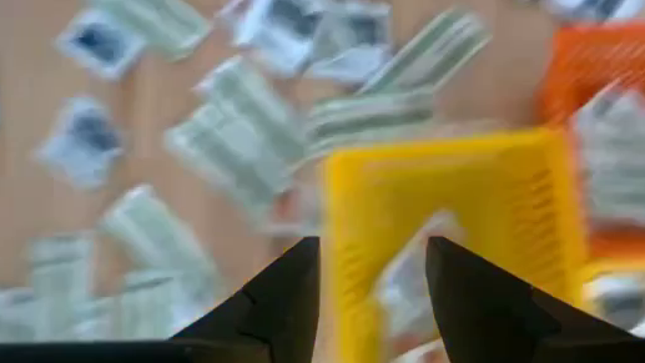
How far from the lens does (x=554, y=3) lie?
9.90 inches

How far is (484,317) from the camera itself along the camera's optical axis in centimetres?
7.1

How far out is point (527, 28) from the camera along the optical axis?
0.253 m

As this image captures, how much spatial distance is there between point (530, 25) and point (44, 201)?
33.1cm

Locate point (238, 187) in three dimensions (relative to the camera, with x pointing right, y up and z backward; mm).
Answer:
(-51, -4, -254)

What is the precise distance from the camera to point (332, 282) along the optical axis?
23.7 cm

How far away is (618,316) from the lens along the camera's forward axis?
0.680 ft

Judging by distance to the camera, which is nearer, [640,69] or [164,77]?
[640,69]

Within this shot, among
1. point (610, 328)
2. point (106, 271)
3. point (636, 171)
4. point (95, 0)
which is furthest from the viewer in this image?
point (95, 0)

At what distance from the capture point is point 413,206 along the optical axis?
0.783 feet

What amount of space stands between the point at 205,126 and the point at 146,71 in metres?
0.057

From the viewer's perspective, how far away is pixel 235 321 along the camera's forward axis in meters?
0.063

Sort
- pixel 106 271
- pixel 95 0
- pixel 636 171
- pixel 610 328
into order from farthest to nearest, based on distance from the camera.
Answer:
pixel 95 0 → pixel 106 271 → pixel 636 171 → pixel 610 328

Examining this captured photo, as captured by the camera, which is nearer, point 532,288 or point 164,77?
point 532,288

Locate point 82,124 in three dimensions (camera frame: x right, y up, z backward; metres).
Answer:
(-0.155, 0.037, -0.269)

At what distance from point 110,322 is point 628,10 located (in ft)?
1.227

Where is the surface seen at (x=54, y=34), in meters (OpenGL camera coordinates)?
(-0.183, 0.100, -0.283)

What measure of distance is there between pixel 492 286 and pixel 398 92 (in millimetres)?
194

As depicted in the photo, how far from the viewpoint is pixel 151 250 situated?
0.252 m

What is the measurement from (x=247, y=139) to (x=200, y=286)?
9.4 centimetres

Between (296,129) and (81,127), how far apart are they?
0.462 feet

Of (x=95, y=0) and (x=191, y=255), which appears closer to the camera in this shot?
(x=191, y=255)

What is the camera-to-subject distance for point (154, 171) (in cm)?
26.1
